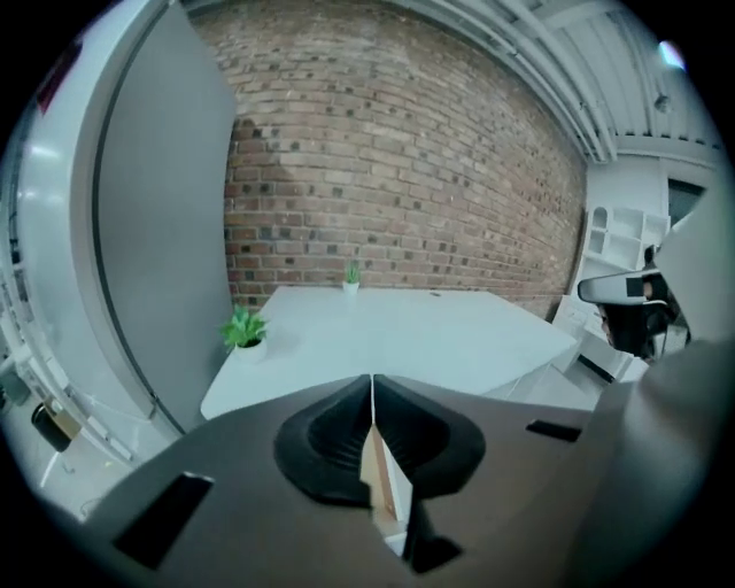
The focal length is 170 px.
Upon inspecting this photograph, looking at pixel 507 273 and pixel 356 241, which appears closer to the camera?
pixel 356 241

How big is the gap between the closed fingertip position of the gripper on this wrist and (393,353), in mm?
300

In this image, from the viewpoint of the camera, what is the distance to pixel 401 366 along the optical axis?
0.348 metres

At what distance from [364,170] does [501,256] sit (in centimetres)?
99.5

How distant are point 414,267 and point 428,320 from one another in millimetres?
356

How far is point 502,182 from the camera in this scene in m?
0.778

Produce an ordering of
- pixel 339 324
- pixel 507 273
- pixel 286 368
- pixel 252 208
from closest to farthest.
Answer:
pixel 286 368 → pixel 339 324 → pixel 252 208 → pixel 507 273

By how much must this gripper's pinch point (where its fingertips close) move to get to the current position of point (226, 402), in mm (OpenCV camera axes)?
(-237, 125, 95)

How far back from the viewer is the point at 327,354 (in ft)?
1.189

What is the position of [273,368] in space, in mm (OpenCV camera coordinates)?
(-185, 149, 299)

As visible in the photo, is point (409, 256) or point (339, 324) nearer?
point (339, 324)

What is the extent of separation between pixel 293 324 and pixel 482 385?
1.601ft

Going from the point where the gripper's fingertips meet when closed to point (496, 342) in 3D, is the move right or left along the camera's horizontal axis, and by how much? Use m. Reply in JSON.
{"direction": "right", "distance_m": 0.394}

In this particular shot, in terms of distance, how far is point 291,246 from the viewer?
66.4cm

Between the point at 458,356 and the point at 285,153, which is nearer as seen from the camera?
the point at 458,356

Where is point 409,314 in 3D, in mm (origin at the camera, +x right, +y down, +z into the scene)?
(146, 76, 600)

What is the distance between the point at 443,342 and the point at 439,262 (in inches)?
21.17

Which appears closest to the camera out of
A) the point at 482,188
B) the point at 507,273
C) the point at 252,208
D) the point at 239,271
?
the point at 252,208

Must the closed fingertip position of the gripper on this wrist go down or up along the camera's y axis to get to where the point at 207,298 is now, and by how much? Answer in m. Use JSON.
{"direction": "up", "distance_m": 0.036}

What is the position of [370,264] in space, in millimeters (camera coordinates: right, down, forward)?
(10, -127, 777)

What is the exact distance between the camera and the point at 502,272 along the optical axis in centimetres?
102.1

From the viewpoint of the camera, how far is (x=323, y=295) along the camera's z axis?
2.190 feet

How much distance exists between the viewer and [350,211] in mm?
673

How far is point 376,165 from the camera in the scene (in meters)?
0.624

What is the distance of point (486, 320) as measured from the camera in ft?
1.969

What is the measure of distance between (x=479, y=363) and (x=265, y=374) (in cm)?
47.6

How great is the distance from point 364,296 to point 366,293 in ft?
0.126
